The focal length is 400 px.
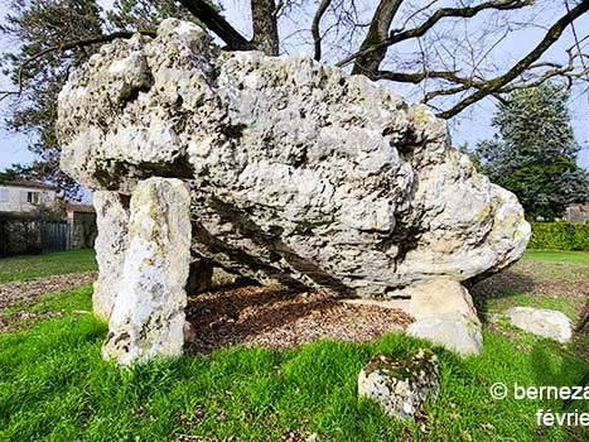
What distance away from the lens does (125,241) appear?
4659 mm

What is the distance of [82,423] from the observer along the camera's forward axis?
8.66ft

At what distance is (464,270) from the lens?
499 centimetres

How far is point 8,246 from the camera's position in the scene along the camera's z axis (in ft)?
59.1

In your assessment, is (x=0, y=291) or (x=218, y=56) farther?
(x=0, y=291)

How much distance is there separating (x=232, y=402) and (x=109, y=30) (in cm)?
919

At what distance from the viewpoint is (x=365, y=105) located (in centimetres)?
405

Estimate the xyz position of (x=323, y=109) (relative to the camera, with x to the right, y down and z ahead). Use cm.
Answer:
(29, -109, 390)

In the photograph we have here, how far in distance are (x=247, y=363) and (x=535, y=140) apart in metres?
26.4

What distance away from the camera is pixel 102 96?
3.60 meters

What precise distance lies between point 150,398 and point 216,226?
1.91 meters

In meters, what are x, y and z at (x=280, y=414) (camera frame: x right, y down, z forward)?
(-0.10, 1.40, 2.90)

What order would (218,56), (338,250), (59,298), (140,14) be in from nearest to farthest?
(218,56) < (338,250) < (59,298) < (140,14)

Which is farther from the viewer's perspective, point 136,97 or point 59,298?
point 59,298

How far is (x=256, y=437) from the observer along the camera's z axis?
8.82ft

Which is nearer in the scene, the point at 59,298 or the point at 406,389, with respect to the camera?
the point at 406,389

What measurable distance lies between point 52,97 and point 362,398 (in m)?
9.83

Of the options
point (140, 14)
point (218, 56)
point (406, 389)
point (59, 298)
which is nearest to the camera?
point (406, 389)

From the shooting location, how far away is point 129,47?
3610 mm

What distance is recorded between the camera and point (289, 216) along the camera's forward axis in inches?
157

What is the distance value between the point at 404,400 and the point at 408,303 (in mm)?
2520

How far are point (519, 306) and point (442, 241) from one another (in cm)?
268

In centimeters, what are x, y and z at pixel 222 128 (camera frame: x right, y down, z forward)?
(-63, -81, 350)
